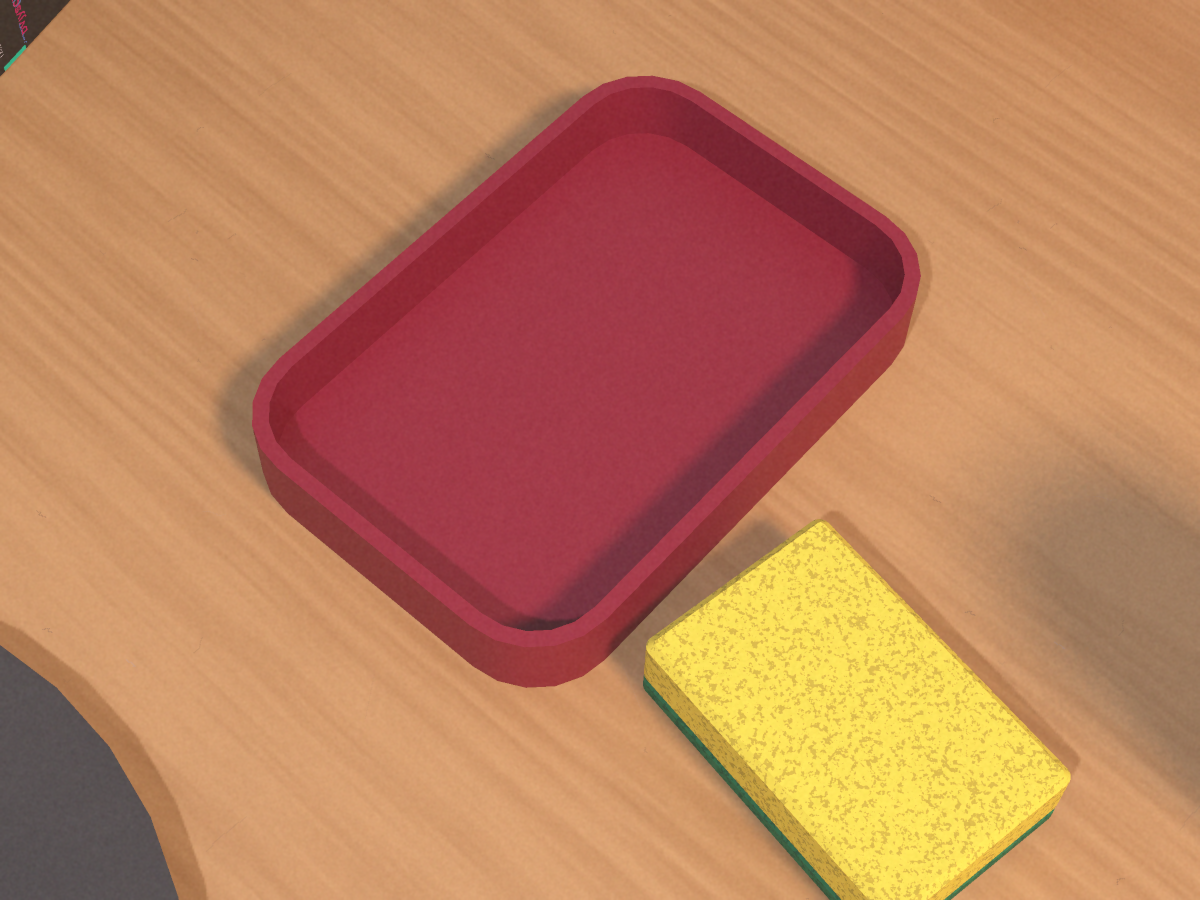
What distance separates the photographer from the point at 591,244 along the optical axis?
0.601 meters

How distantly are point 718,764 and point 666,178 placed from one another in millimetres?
184

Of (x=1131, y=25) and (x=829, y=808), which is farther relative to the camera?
(x=1131, y=25)

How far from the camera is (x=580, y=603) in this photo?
54.2 cm

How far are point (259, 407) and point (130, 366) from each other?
0.178ft

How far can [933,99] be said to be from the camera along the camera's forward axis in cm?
63.5

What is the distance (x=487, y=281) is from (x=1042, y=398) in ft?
0.516

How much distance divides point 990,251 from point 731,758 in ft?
0.602

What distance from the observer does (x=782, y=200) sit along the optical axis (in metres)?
0.604

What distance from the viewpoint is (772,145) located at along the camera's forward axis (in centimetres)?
59.5

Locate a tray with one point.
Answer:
[585, 376]

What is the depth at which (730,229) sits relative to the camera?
0.604 metres

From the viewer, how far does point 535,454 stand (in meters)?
0.564

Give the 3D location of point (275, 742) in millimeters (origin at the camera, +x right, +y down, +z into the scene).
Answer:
(-80, 73, 523)

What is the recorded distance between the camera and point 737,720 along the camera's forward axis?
502 millimetres

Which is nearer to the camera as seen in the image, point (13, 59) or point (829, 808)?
point (829, 808)

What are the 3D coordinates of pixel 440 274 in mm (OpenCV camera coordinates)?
(-44, -49, 589)

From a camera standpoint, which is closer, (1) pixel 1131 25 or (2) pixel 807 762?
(2) pixel 807 762
